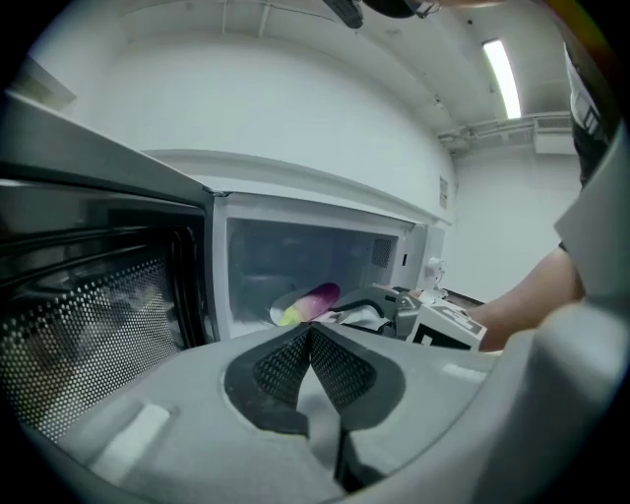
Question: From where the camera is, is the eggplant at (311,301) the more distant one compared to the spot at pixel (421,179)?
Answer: No

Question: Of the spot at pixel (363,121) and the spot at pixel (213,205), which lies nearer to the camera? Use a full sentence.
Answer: Between the spot at pixel (363,121) and the spot at pixel (213,205), the one closer to the camera is the spot at pixel (213,205).

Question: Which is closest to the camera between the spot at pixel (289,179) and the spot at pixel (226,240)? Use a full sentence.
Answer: Of the two, the spot at pixel (289,179) and the spot at pixel (226,240), the one nearest the camera is the spot at pixel (226,240).

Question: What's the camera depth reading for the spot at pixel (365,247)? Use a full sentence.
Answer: The photo places the spot at pixel (365,247) at a depth of 34.5 cm.

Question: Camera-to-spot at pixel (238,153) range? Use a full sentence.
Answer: The spot at pixel (238,153) lies at roughly 92.8 cm from the camera.

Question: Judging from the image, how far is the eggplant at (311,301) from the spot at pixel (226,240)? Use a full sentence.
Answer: A string stretched from the eggplant at (311,301) to the spot at pixel (226,240) would measure 16.2 cm.

